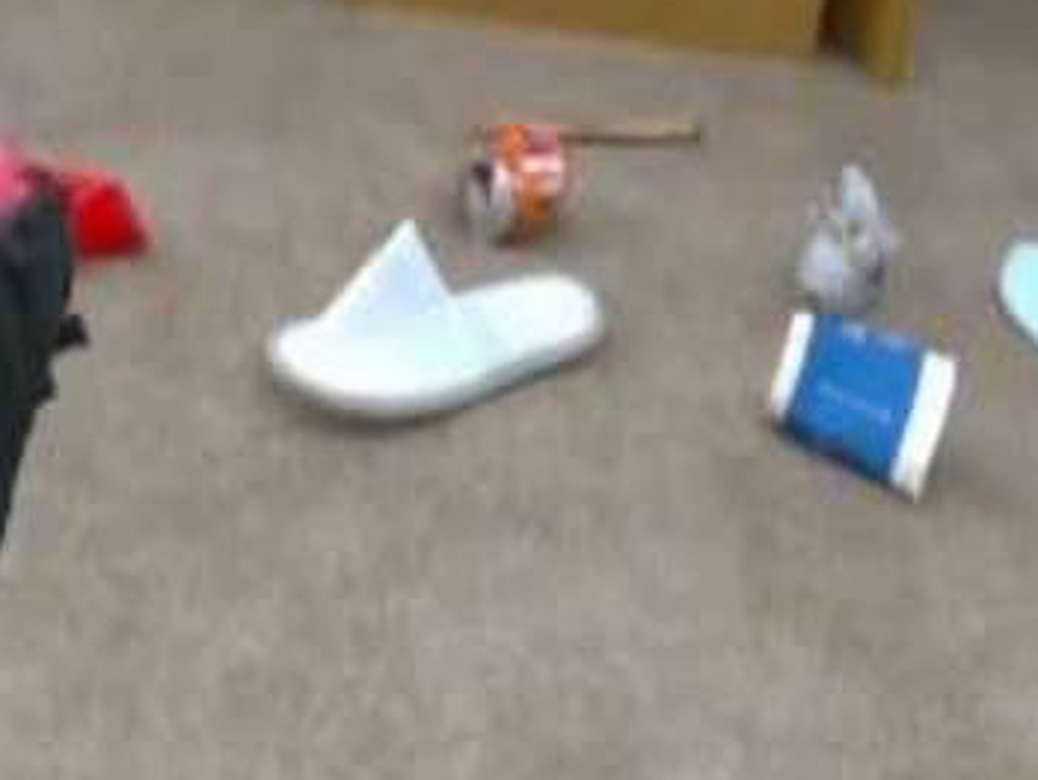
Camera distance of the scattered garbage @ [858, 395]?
around 97.4 centimetres

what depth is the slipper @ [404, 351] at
around 92.8 centimetres

